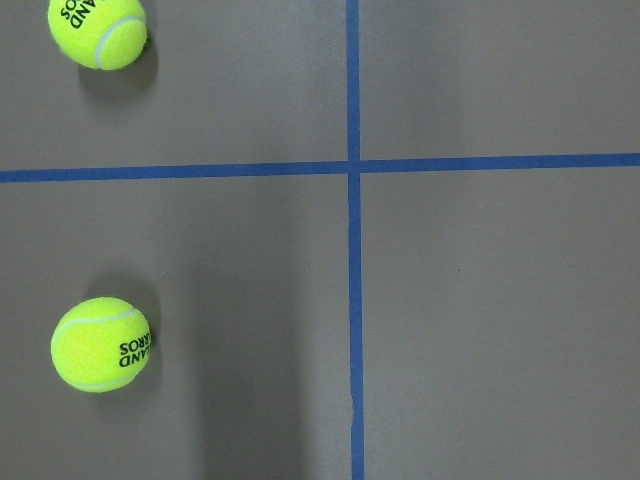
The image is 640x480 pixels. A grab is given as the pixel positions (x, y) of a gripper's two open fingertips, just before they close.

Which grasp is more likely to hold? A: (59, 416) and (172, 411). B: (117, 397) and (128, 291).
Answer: B

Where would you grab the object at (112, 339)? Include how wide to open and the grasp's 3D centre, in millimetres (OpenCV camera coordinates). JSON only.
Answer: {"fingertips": [[88, 285], [128, 398]], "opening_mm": 90, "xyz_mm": [-159, 78, 346]}

